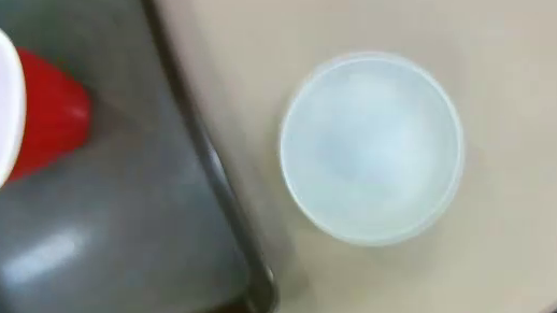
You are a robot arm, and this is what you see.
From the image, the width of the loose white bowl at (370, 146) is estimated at 0.126 m.
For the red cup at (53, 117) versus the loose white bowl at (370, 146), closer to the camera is the red cup.
